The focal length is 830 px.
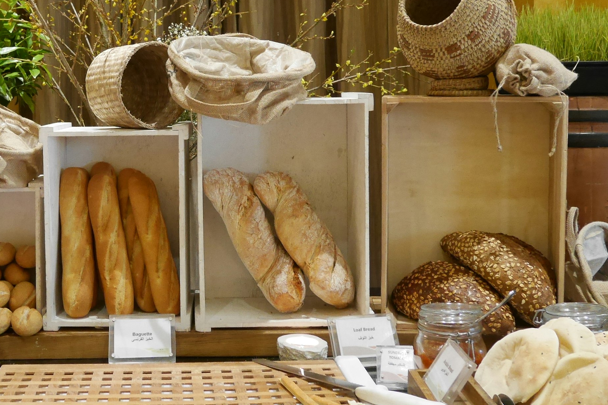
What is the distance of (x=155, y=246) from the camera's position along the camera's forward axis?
1.70 meters

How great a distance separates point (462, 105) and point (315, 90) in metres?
0.33

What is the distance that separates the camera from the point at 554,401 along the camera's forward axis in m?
1.33

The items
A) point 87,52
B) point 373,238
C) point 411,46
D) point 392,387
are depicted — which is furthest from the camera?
point 87,52

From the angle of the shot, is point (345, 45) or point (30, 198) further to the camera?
point (345, 45)

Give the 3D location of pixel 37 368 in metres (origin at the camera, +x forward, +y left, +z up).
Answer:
(1.46, 0.48, -0.30)

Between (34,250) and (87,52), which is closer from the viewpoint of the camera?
(34,250)

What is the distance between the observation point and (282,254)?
1.77 m

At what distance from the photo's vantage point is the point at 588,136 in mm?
2031

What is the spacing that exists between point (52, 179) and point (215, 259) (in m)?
0.44

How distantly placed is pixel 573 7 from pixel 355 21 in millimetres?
970

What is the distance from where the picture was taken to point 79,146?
181 centimetres

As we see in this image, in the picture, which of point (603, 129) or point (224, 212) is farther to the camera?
point (603, 129)

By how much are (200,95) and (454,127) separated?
69 centimetres

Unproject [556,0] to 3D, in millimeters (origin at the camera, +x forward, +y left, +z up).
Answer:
(2738, -790, 645)

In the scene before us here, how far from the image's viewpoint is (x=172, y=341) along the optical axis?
1610 mm

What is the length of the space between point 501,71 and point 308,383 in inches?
30.6

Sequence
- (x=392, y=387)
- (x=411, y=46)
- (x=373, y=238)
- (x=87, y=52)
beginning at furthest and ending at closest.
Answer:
(x=87, y=52)
(x=373, y=238)
(x=411, y=46)
(x=392, y=387)

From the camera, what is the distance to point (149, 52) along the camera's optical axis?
5.55 ft

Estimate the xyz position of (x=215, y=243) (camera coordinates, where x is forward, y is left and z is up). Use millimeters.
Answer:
(1896, 204, -94)

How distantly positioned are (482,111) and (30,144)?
3.37ft

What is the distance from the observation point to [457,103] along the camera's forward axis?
187cm

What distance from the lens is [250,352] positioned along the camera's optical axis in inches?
66.8
